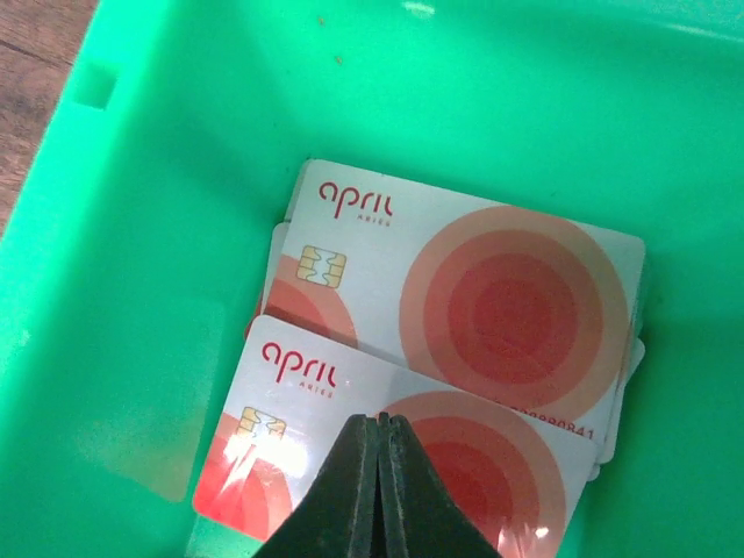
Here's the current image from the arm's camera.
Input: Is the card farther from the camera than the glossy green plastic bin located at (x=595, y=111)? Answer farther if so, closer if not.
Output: farther
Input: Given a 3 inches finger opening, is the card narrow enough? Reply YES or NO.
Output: YES
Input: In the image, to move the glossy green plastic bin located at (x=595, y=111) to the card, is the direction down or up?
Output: down
